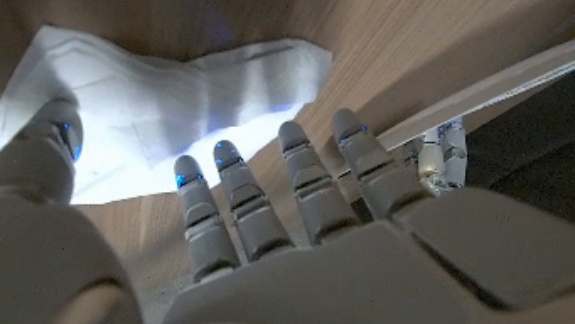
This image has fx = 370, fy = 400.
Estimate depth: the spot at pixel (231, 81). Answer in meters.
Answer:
0.163 m.
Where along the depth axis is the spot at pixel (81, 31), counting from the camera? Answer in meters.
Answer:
0.106 m.
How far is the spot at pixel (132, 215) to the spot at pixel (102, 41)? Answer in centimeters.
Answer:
21.9 cm.
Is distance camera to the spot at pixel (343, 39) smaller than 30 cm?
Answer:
Yes.
